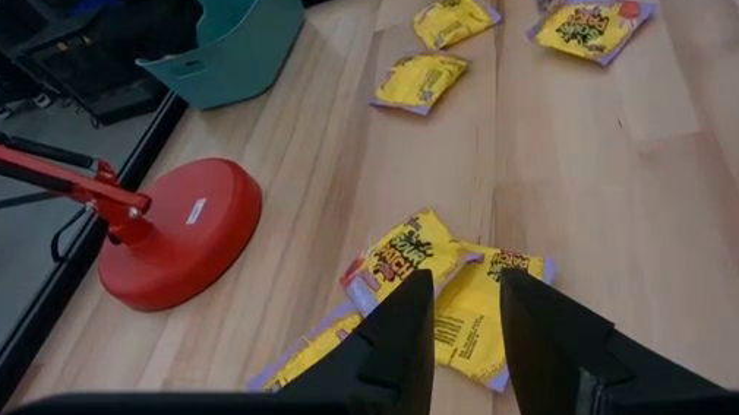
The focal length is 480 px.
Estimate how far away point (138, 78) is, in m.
2.56
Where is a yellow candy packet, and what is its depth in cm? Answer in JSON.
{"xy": [458, 16], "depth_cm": 47.0}
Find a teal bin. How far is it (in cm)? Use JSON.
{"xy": [224, 73], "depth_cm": 50.4}
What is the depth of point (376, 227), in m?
0.34
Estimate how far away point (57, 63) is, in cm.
251.8
